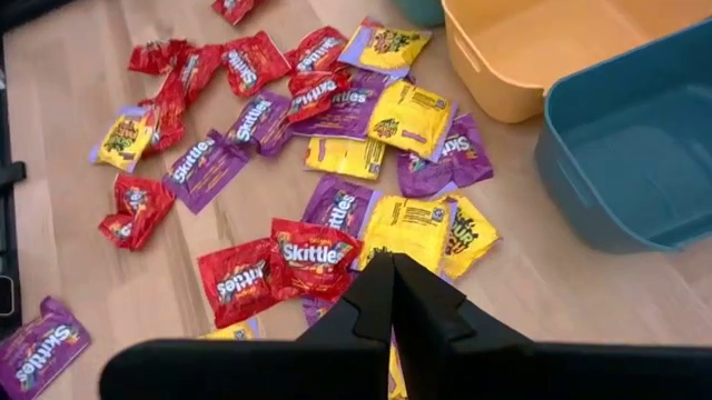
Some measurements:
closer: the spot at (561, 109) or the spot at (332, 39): the spot at (561, 109)
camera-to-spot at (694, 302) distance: 277 mm
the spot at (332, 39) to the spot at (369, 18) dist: 54 mm
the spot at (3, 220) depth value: 409 mm
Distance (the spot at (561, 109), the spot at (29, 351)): 532 mm
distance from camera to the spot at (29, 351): 340 mm
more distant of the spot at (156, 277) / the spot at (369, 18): the spot at (369, 18)
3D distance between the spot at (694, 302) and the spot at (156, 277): 468 mm
